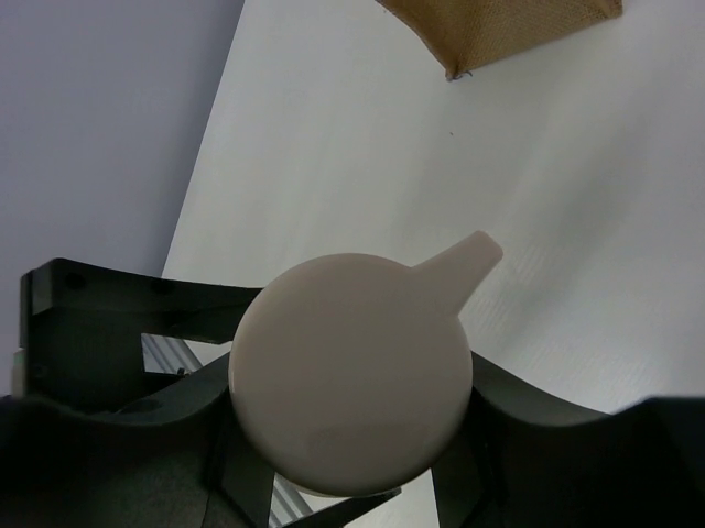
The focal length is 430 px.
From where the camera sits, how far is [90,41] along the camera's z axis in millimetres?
534

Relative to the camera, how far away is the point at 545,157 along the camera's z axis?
0.335 meters

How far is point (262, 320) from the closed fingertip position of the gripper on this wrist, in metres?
0.061

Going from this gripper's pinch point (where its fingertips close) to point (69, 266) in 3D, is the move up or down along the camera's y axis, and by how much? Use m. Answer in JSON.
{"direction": "up", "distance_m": 0.020}

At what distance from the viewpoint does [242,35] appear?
0.601 m

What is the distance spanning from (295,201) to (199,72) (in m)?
0.297

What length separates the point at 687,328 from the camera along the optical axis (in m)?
0.275

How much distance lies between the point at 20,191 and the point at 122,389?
544mm

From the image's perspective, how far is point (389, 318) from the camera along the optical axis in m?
0.091

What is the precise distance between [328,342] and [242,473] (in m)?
0.032

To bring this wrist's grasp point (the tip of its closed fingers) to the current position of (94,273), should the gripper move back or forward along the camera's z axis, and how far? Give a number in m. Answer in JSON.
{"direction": "forward", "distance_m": 0.020}

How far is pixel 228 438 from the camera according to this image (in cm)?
7.9

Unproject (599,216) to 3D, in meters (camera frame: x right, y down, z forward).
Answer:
(0.176, -0.038, 0.310)

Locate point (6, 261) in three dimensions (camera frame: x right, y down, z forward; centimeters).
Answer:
(-48.7, -1.0, 59.2)

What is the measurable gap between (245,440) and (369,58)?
44.9 centimetres

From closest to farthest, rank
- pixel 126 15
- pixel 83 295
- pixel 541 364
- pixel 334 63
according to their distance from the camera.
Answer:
pixel 83 295 → pixel 541 364 → pixel 334 63 → pixel 126 15

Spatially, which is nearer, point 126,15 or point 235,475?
point 235,475

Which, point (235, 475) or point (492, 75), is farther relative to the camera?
point (492, 75)

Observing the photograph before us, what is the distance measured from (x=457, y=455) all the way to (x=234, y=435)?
0.044 metres

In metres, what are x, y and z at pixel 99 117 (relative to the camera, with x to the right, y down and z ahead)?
(-0.351, -0.207, 0.583)

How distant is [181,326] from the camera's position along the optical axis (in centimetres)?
19.2

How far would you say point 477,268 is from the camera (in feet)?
0.336

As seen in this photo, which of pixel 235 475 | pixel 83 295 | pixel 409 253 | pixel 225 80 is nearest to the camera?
pixel 235 475

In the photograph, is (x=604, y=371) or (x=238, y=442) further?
(x=604, y=371)

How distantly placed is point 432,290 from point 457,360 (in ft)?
0.056

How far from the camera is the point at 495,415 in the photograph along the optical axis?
0.065 metres

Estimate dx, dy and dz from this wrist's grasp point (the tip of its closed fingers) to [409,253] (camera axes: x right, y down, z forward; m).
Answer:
(0.052, -0.034, 0.263)
